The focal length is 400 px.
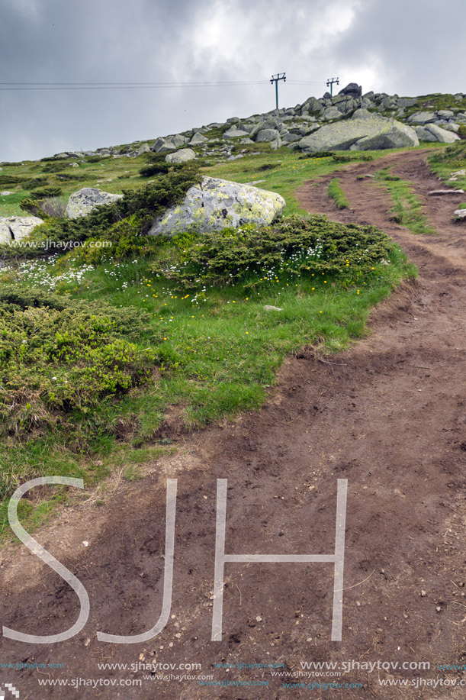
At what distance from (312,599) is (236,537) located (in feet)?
3.53

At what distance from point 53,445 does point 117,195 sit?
13626mm

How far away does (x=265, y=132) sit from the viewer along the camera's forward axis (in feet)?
193

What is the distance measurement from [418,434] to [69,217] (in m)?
16.1

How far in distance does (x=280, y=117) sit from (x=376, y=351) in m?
81.3

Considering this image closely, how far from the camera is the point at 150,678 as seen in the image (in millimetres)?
3334

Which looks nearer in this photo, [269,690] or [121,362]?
[269,690]

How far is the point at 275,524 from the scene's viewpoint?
4.71m

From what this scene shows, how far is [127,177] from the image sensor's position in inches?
1543

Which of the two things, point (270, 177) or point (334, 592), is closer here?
point (334, 592)

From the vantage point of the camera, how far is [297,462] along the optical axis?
5703mm

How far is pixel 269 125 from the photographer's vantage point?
6500cm

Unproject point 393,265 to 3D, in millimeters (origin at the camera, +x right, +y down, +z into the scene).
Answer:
(4447, -2339, 10969)

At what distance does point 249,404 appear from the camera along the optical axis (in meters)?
6.62

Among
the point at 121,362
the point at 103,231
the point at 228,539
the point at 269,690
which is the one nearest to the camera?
the point at 269,690

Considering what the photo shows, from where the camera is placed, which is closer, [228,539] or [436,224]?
[228,539]

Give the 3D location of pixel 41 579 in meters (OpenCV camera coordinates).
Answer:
(-2.04, 2.44, 4.24)

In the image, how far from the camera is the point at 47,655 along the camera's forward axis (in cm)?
354

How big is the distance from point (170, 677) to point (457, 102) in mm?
81370

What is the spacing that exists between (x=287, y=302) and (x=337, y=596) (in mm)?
6577

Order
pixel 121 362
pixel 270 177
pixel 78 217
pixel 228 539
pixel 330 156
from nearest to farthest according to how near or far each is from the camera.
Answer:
pixel 228 539, pixel 121 362, pixel 78 217, pixel 270 177, pixel 330 156

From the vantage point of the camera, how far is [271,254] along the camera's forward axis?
10.7 metres

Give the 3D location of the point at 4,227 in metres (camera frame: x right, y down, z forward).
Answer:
(-9.65, -5.18, 16.75)
